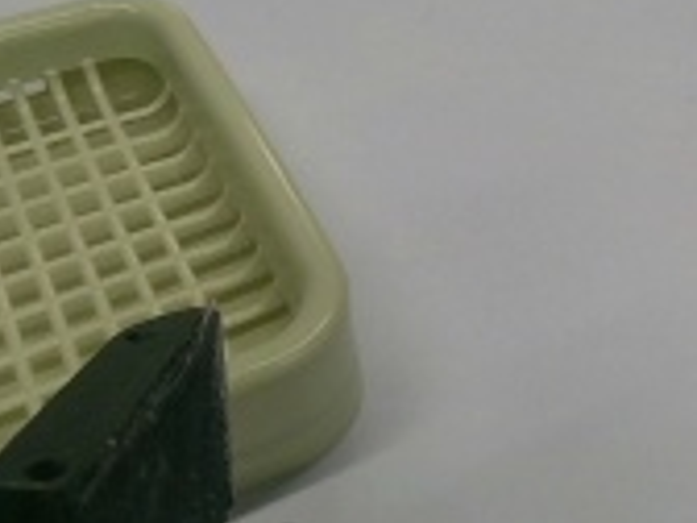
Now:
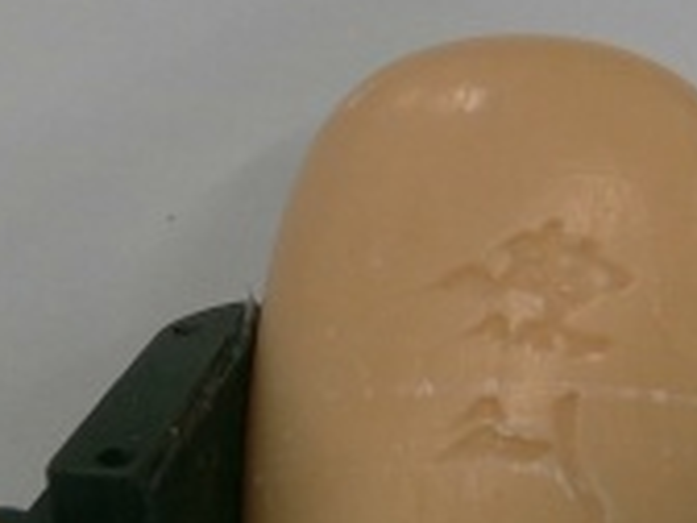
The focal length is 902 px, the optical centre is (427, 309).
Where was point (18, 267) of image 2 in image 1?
[607, 108]
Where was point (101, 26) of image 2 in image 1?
[635, 13]
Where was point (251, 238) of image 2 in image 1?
out of view
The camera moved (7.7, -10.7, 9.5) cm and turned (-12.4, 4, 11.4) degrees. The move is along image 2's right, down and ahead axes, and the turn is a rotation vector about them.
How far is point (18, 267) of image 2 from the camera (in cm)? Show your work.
In image 1: (607, 108)
Lens distortion: small
Corrected for the turn = (607, 108) rotated by (12.4, -4, -11.4) degrees = (488, -135)
Parallax in x = 488 − 18 = 470 px
Pixels from centre = 488 − 427 = 61 px
Depth = (focal length × move right − pixels from centre × move ahead) ÷ parallax = (902 × 7.7 − 61 × 9.5) ÷ 470 = (6945.4 − 579.5) ÷ 470 = 6365.9 ÷ 470 = 13.5 cm
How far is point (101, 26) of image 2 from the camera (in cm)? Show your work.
In image 1: (635, 13)
Lens distortion: small
Corrected for the turn = (635, 13) rotated by (12.4, -4, -11.4) degrees = (500, -251)
Parallax in x = 500 − 101 = 399 px
Pixels from centre = 500 − 427 = 73 px
Depth = (focal length × move right − pixels from centre × move ahead) ÷ parallax = (902 × 7.7 − 73 × 9.5) ÷ 399 = (6945.4 − 693.5) ÷ 399 = 6251.9 ÷ 399 = 15.7 cm
